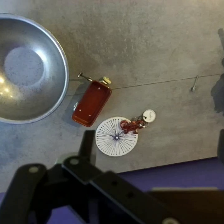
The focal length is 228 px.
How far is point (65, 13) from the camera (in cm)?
46.5
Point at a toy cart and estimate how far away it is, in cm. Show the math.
Location: (91, 103)
Opposite edges: (88, 126), (95, 80)
Span in the image = √((95 - 88)² + (126 - 80)²) = 47 px
Actual span ≈ 10.5 cm
Depth = focal length · actual span / span in the image = 228 · 10.5 / 47 = 50.9 cm
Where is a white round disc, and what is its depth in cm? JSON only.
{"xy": [112, 145], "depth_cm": 56.3}
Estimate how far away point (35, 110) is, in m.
0.48
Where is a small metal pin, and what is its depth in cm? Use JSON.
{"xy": [194, 87], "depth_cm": 54.3}
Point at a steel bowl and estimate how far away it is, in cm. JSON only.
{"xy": [24, 67], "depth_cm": 48.9}
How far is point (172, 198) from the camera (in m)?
0.09
